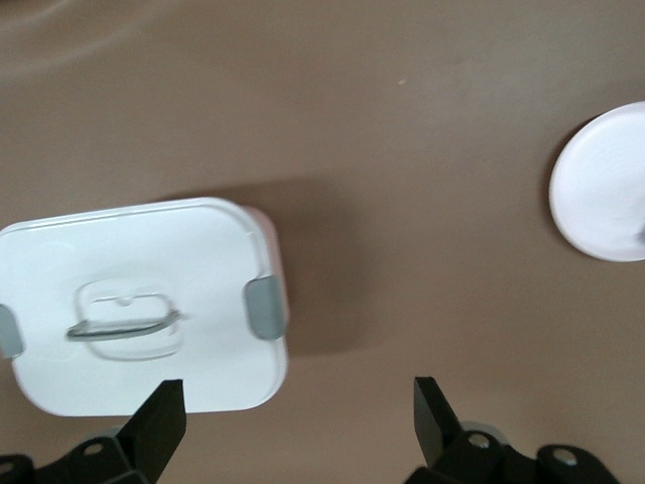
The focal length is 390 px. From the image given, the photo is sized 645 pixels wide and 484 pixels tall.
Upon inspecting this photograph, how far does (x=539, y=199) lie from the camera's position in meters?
0.49

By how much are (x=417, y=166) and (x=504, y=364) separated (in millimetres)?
300

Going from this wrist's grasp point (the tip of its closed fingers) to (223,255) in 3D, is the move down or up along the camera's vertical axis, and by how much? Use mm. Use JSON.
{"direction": "up", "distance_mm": 48}

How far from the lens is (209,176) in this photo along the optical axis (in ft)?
1.76

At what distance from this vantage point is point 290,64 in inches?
19.31

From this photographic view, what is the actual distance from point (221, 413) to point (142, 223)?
0.36 meters

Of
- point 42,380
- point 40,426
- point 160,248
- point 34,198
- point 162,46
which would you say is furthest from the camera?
point 40,426

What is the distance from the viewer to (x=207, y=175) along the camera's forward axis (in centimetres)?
53.5

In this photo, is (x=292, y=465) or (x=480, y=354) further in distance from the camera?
(x=292, y=465)

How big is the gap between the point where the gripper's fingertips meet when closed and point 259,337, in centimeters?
25.1

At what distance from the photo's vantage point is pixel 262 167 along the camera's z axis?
1.718 feet

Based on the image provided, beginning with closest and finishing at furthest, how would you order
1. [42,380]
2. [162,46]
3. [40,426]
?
[42,380], [162,46], [40,426]

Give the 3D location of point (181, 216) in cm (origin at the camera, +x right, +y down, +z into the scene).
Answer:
(-14.2, -2.7, 38.8)

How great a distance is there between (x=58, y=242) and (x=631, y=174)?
0.66 meters

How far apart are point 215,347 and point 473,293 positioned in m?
0.34

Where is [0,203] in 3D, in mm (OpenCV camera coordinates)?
(-489, -61, 583)

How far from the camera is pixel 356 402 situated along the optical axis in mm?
581

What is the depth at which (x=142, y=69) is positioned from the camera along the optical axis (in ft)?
1.69

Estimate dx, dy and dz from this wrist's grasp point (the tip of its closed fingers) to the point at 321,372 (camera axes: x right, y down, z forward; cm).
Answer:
(0.7, 13.1, 41.4)

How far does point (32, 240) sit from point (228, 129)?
0.26 m

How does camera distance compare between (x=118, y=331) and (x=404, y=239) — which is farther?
(x=404, y=239)

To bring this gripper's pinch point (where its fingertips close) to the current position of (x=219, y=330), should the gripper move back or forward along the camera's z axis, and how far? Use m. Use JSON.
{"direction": "forward", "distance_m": 0.250}

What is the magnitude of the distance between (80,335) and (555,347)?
0.59 m

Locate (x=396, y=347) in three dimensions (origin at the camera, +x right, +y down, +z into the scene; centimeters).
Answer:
(10.2, 14.8, 55.4)

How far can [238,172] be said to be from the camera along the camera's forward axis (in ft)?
1.74

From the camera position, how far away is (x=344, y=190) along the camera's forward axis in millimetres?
516
